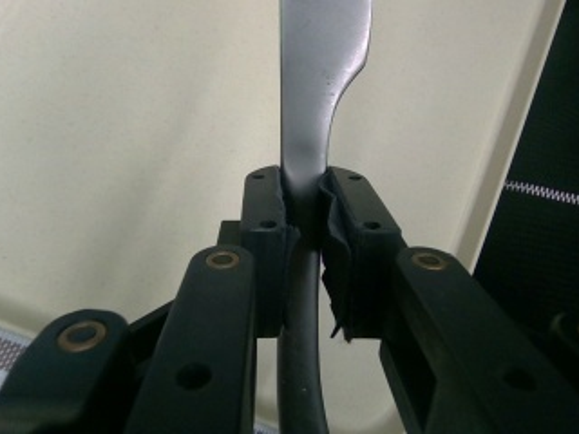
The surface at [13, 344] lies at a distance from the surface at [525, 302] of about 25.4 cm.
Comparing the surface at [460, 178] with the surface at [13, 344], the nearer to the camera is the surface at [13, 344].
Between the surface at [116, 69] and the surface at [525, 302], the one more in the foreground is the surface at [116, 69].
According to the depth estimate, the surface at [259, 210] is 8.9 cm from the camera.
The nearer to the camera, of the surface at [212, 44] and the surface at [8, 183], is the surface at [8, 183].
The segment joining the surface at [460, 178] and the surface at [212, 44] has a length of 15.5 cm.
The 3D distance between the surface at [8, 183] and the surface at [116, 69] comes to 6.8 cm.
